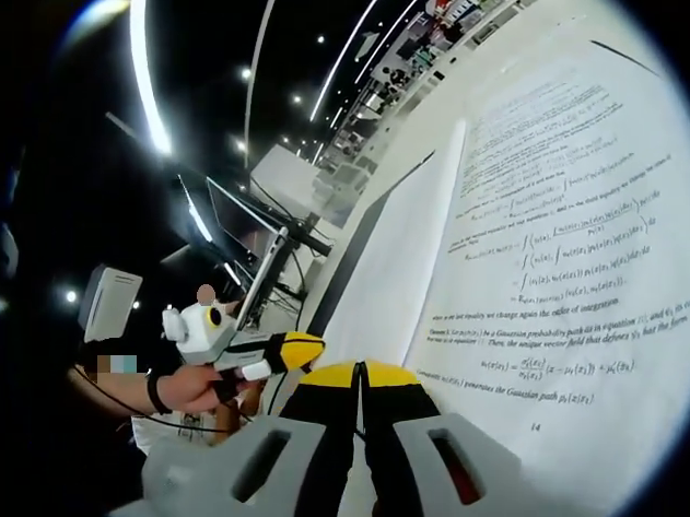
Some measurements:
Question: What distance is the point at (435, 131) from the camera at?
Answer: 34.6 centimeters or so.

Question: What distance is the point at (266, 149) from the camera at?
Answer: 440.6 centimeters or so.

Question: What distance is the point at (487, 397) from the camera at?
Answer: 5.9 centimeters or so.

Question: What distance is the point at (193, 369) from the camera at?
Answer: 22.0 centimeters or so.

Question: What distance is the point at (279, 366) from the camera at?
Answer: 24.5 centimeters or so.

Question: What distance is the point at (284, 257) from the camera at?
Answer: 58.8 centimeters or so.

